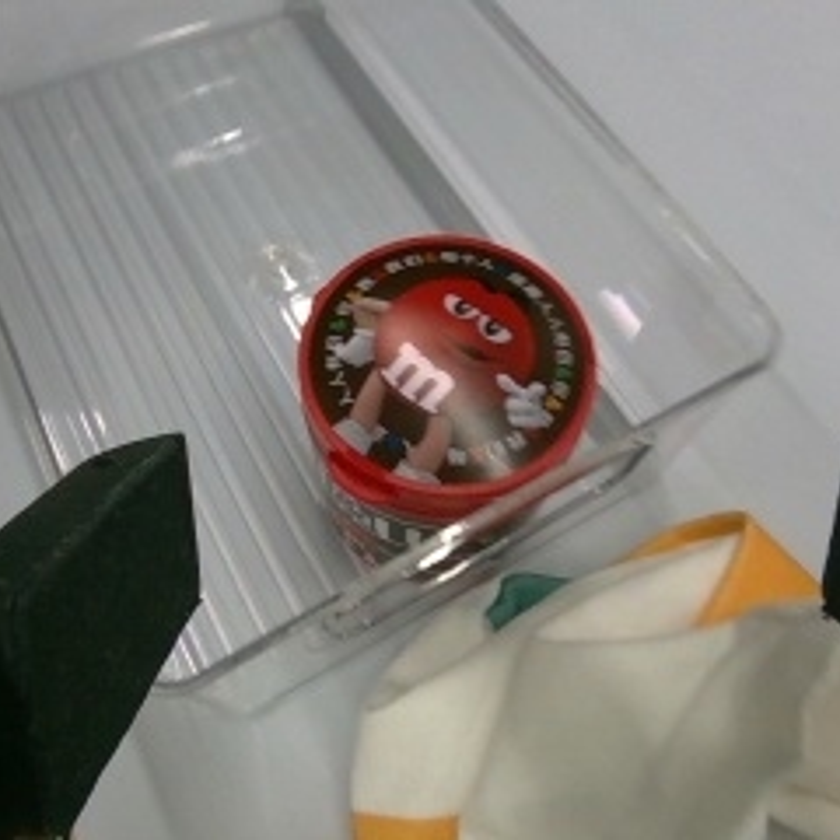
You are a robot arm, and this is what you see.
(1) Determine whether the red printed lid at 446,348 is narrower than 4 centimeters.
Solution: no
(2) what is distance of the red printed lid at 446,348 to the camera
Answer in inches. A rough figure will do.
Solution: Its depth is about 6 inches.
